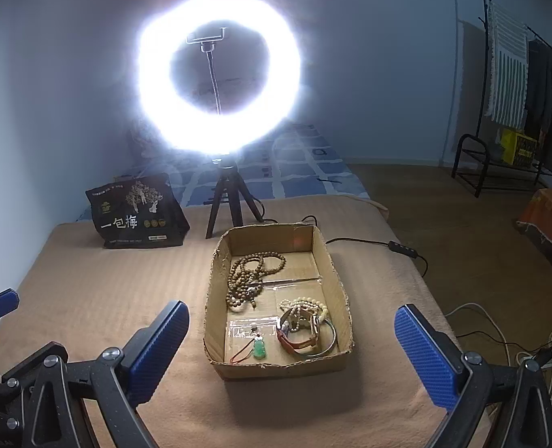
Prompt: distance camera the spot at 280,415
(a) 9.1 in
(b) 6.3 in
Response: (a) 9.1 in

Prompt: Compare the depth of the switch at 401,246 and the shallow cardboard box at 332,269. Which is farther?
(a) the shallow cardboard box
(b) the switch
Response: (b) the switch

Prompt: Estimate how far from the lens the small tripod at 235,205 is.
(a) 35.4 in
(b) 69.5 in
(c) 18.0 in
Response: (c) 18.0 in

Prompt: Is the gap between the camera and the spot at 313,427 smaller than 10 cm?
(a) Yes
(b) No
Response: (b) No

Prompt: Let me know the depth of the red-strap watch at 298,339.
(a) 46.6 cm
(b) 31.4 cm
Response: (b) 31.4 cm

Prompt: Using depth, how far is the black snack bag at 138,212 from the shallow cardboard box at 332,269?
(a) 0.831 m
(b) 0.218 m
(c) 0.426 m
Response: (c) 0.426 m

